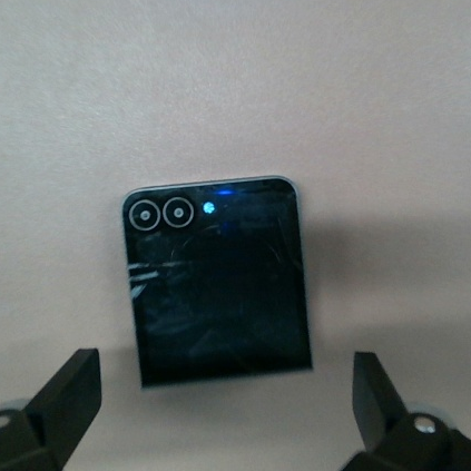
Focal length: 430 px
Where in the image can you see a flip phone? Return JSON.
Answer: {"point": [217, 282]}
